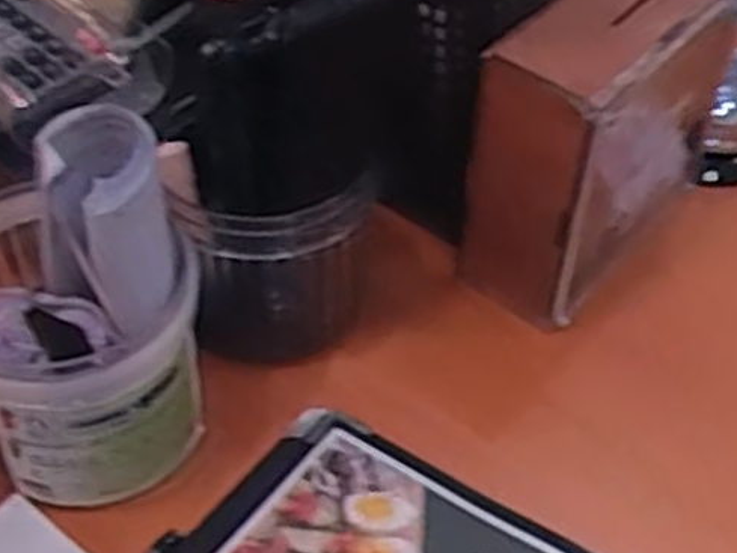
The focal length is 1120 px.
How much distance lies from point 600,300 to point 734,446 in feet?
0.364

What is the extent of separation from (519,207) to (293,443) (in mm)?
159

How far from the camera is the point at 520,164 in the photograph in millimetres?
518

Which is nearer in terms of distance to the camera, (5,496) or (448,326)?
(5,496)

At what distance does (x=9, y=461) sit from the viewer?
499 mm

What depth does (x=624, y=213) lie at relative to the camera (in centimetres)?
60.5

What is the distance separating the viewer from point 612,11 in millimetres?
541

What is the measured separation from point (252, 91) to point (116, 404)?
0.188 m

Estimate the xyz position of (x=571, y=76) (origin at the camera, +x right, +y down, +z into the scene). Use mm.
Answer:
(92, -90, 508)

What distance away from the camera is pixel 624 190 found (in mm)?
592

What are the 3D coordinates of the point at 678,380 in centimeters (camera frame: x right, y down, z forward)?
(16.3, 5.5, 59.0)

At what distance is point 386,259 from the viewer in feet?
2.086

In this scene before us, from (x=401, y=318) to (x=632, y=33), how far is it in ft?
0.628

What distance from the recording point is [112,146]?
1.553ft

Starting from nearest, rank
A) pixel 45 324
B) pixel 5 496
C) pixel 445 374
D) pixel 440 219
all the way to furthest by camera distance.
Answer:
1. pixel 45 324
2. pixel 5 496
3. pixel 445 374
4. pixel 440 219

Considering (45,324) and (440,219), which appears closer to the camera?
(45,324)

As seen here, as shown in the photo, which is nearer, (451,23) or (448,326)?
(451,23)

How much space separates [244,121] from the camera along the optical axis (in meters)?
0.593

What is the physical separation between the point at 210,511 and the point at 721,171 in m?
0.384

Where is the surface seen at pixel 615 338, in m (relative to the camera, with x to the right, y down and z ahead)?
(0.133, 0.033, 0.606)

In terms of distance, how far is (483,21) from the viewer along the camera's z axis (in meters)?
0.558

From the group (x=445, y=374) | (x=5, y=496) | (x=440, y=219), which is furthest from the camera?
(x=440, y=219)

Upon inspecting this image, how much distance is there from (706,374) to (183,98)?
0.308 metres
